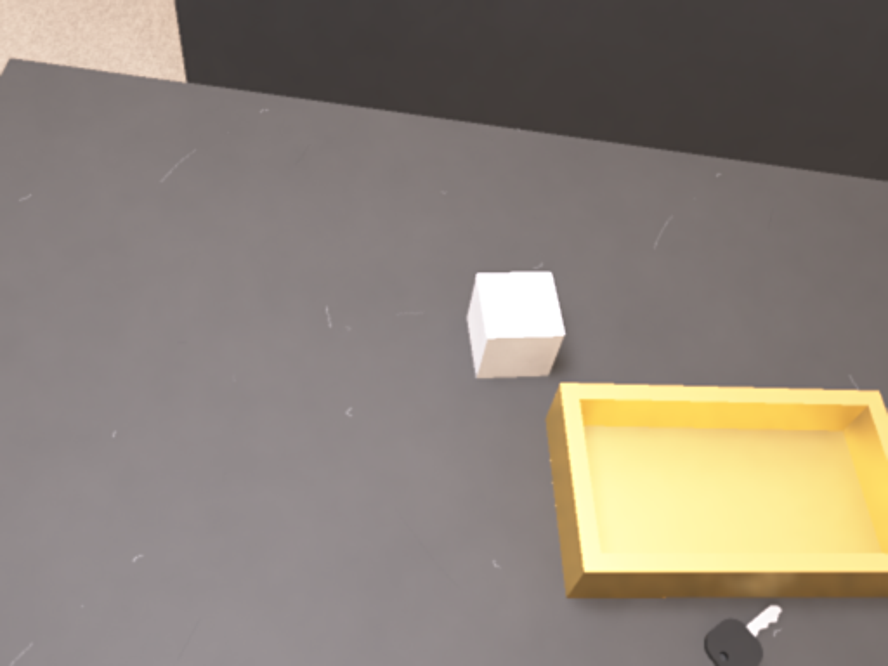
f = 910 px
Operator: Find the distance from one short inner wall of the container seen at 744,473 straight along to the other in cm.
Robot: 14.4
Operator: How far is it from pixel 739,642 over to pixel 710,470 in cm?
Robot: 8.1
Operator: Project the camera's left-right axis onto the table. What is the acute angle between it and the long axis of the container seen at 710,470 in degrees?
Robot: 2
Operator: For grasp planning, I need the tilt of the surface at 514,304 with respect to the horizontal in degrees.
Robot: 0
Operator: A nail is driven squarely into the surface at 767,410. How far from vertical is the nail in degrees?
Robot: 88
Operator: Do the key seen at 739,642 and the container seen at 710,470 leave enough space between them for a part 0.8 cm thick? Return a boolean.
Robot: False
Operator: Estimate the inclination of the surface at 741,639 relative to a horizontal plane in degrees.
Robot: 0
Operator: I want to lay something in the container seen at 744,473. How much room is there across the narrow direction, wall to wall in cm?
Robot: 7.5
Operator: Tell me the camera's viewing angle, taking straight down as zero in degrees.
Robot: 35
